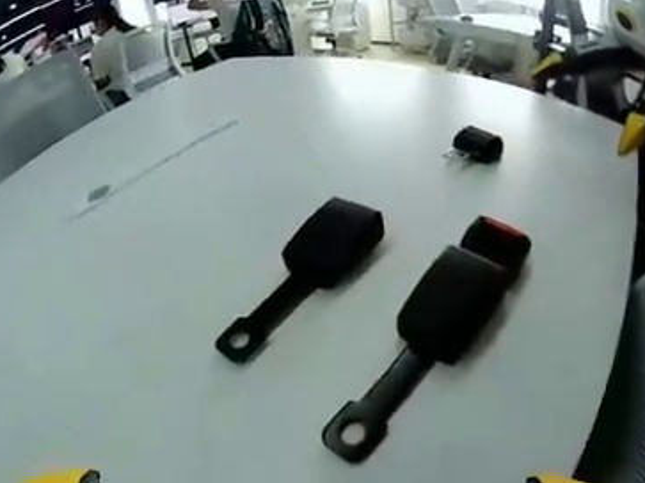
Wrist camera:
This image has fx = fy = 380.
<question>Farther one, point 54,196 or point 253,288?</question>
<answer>point 54,196</answer>
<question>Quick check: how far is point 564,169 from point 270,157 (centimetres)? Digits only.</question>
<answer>35.0</answer>
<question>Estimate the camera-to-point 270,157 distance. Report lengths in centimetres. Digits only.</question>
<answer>44.5</answer>
